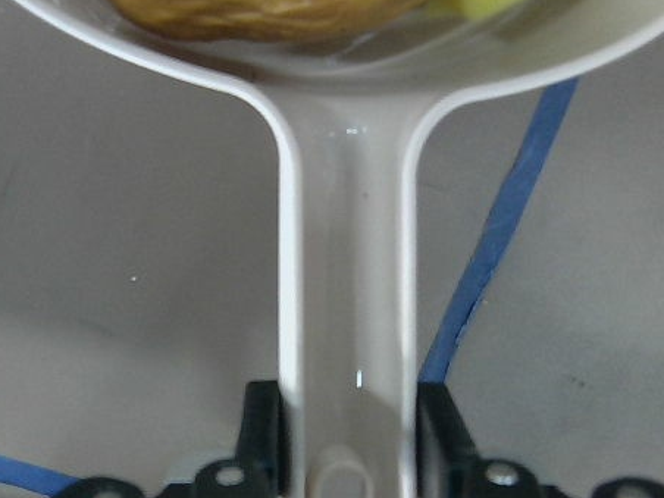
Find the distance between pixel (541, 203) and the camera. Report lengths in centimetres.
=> Around 24.1 cm.
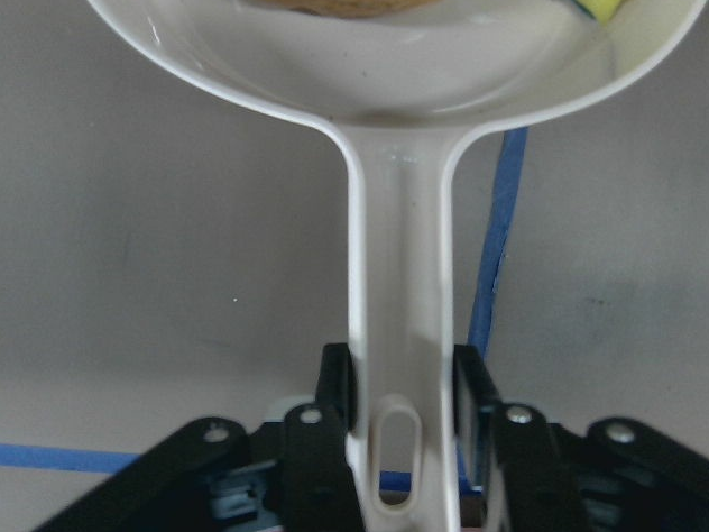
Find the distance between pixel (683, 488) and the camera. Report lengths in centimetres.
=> Around 9.0 cm.
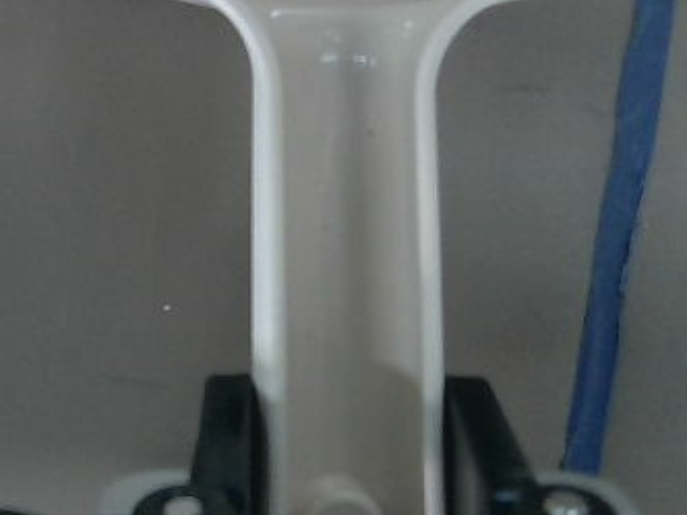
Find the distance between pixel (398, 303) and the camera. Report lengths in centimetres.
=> Around 15.7 cm.
